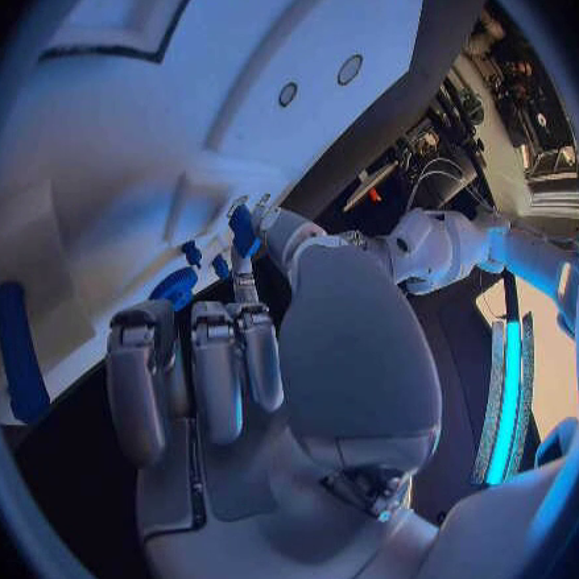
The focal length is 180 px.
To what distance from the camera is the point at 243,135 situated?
0.266ft

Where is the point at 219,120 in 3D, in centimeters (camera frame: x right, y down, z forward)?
(-3.3, -6.5, 6.7)

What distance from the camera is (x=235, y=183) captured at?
0.114 meters

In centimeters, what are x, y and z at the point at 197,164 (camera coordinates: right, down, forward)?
(-4.9, -5.3, 7.8)

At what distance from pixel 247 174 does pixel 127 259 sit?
0.095 metres

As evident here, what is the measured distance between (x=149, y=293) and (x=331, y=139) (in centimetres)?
23.1

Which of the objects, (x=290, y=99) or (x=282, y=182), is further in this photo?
(x=282, y=182)

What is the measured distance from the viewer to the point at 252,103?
0.067m

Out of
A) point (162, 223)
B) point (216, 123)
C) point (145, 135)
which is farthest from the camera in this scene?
point (162, 223)

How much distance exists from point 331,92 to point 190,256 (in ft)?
0.496

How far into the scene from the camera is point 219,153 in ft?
0.270

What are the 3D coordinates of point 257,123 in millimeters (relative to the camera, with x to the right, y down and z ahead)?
(-17, -73, 81)

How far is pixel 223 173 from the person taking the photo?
3.80 inches

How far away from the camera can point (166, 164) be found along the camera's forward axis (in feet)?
0.210

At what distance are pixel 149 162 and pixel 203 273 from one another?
19.2 centimetres

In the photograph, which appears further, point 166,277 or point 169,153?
point 166,277

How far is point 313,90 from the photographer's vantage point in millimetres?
81

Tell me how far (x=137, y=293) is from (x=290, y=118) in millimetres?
170

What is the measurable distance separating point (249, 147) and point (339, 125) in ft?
0.365

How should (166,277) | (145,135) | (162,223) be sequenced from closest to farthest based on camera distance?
(145,135) < (162,223) < (166,277)

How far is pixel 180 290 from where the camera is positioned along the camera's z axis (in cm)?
16.5

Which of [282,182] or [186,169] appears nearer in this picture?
[186,169]

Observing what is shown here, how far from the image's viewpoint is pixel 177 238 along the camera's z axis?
10.8cm
